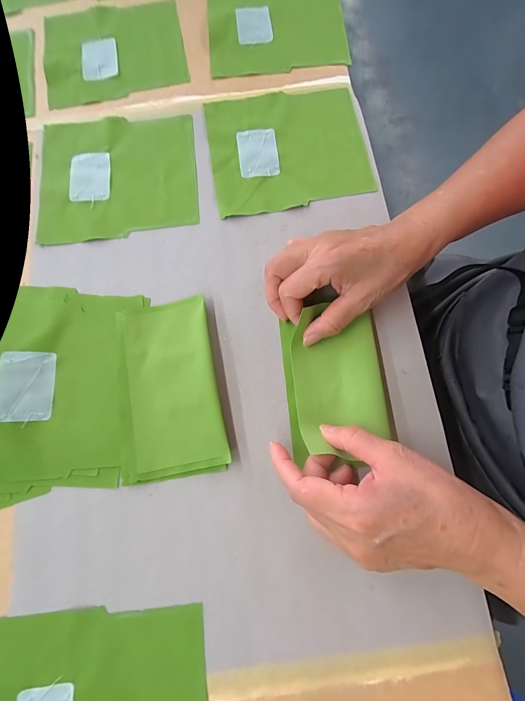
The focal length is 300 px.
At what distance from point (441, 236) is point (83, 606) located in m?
0.410

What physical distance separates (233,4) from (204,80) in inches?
4.75

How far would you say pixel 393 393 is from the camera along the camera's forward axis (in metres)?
0.267

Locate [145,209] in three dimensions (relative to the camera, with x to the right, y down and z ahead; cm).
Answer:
(-12.2, -14.7, 31.5)

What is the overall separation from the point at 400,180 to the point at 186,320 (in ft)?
4.257

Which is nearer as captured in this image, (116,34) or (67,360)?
(67,360)

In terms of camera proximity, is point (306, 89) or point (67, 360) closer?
point (67, 360)

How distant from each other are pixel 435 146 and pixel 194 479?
5.443 feet

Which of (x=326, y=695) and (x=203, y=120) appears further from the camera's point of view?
(x=203, y=120)

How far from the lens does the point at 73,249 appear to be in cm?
30.4

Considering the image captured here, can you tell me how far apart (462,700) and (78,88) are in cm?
67.3

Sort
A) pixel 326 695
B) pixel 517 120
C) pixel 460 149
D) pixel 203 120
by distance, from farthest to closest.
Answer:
pixel 460 149 > pixel 203 120 > pixel 517 120 > pixel 326 695

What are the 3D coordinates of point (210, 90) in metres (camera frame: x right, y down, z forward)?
(-0.060, -0.301, 0.350)

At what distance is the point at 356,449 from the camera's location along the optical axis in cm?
22.5

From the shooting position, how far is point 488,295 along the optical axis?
31.0cm

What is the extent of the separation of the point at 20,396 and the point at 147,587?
0.619ft

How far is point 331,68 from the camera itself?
350mm

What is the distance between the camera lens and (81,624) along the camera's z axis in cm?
23.0

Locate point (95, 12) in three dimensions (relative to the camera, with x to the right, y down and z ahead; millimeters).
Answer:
(-206, -417, 372)

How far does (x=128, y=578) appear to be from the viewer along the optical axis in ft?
0.780

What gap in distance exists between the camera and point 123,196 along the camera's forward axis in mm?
319

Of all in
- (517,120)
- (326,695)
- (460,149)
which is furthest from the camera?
(460,149)

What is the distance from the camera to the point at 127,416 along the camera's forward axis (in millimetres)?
267
